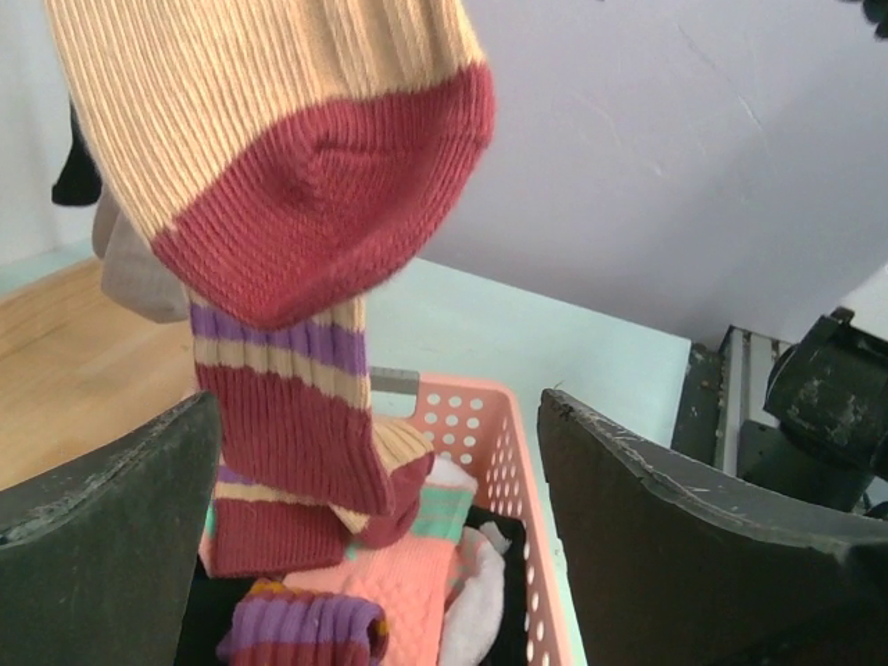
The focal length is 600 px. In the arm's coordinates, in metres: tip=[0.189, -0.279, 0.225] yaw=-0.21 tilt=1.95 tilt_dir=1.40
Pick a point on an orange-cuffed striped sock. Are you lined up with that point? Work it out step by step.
Orange-cuffed striped sock: at (286, 117)
Where the gripper would land if lowered vertically: (379, 406)
Offset right in the picture: about -0.023 m
Offset up in the picture: about -0.008 m, after correcting for the viewing angle (in raw pixels, the point is above the landing spot)
Picture right, in the arm's axes = (cos(yaw), sin(yaw)) = (cos(-0.21), sin(-0.21)) = (0.978, -0.208)
Picture up, in the arm's axes = (-sin(yaw), cos(yaw)) = (0.208, 0.978)
Move = offset right * picture right + offset up * picture up = -0.023 * (0.978, -0.208) + (-0.008) * (0.208, 0.978) = (-0.024, -0.003) m
New position = tip + move = (0.189, -0.279) + (-0.024, -0.003) = (0.165, -0.282) m
Distance to move = sqrt((-0.024)^2 + (-0.003)^2) = 0.024 m
Lined up (within 0.02 m)? 0.024 >= 0.02, so no
